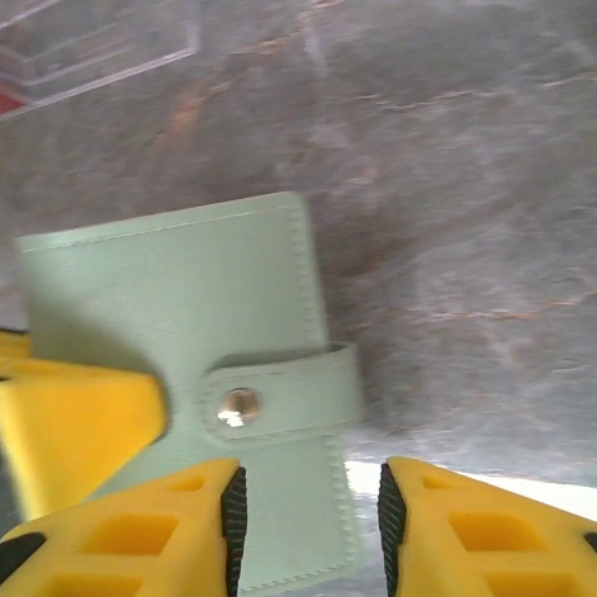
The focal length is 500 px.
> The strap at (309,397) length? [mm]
around 43 mm
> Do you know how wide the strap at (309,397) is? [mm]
around 20 mm
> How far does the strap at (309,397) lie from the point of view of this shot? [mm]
around 131 mm
